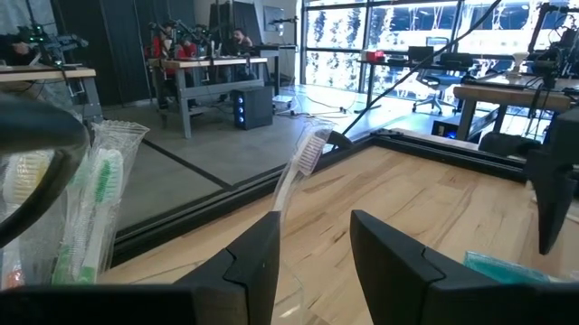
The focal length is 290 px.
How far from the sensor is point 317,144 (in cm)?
22.8

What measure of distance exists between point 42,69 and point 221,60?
167.2cm

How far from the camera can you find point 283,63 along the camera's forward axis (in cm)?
536.9

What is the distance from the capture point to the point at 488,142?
289mm

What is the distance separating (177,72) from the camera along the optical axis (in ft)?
10.709

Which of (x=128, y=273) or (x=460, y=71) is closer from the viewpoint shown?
(x=128, y=273)

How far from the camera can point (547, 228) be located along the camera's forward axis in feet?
0.848

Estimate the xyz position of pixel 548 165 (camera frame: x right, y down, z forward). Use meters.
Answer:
(0.223, 0.000, 0.251)

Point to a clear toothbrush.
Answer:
(298, 167)

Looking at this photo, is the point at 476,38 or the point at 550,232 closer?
the point at 550,232

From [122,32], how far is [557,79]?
17.539 ft

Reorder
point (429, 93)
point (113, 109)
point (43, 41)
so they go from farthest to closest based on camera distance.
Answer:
point (113, 109)
point (429, 93)
point (43, 41)

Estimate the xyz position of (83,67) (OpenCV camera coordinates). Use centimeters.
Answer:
(-182.8, -86.6, 254.8)

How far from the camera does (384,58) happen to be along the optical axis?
410.6cm

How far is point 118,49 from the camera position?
4618 millimetres

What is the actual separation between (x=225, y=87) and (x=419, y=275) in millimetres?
3815

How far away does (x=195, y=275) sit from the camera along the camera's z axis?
6.1cm

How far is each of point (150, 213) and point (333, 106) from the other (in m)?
3.312
